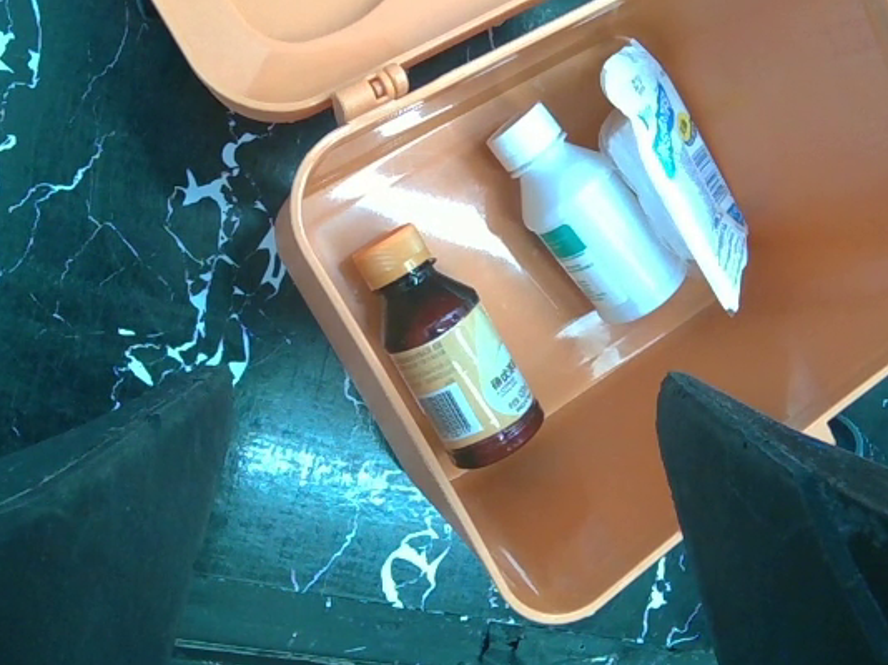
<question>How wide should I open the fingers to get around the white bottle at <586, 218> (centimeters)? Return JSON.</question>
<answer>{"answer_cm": 4.0}</answer>
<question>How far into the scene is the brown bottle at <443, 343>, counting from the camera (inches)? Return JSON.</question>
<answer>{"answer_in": 10.9}</answer>
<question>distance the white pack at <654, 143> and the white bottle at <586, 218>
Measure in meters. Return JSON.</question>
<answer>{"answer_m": 0.040}</answer>
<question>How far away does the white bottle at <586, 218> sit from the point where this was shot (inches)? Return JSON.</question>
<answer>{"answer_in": 11.6}</answer>
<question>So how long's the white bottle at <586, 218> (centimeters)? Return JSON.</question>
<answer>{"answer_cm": 9.9}</answer>
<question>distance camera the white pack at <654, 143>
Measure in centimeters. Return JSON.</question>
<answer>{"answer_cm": 27.9}</answer>
